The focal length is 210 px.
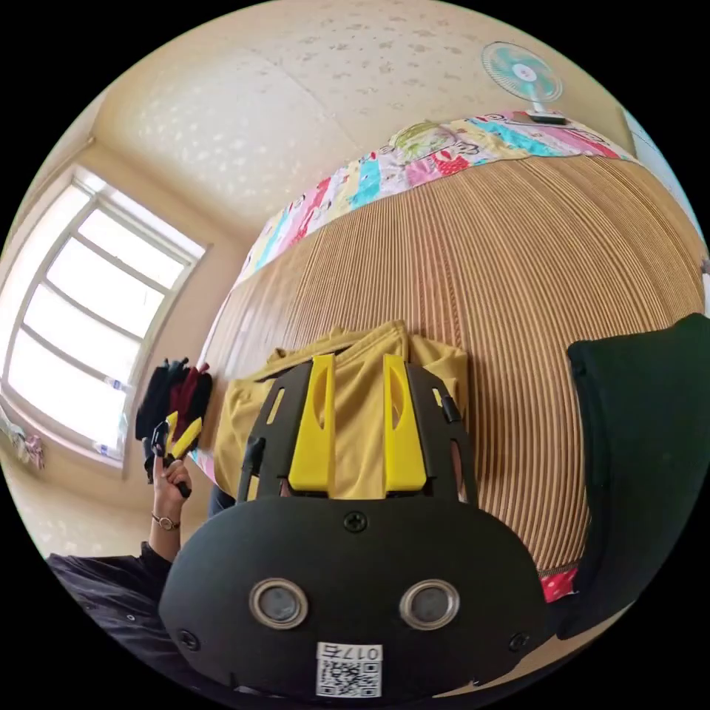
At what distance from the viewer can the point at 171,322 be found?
1131mm

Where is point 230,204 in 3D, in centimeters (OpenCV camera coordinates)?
(-102.7, -128.9, 120.1)

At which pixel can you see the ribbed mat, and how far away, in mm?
(532,296), 215 mm

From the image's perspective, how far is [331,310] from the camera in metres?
0.441

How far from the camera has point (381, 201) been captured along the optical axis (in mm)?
535

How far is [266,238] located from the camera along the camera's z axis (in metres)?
1.142

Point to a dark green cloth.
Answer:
(651, 458)

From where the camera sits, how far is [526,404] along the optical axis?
0.608 feet

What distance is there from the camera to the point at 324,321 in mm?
441

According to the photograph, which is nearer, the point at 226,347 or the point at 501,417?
the point at 501,417

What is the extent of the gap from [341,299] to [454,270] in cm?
23.8

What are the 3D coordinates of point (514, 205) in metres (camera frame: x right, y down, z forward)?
(0.316, -0.318, 0.270)

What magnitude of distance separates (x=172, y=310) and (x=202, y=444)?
1.176 meters

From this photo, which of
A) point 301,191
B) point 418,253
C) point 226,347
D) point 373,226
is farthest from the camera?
point 301,191

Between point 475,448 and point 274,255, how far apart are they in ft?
3.457

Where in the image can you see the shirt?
(355, 413)

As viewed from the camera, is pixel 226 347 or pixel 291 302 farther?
pixel 226 347

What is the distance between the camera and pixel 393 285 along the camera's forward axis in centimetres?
37.1

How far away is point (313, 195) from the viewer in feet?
3.296

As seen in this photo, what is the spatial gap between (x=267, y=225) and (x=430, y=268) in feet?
5.094
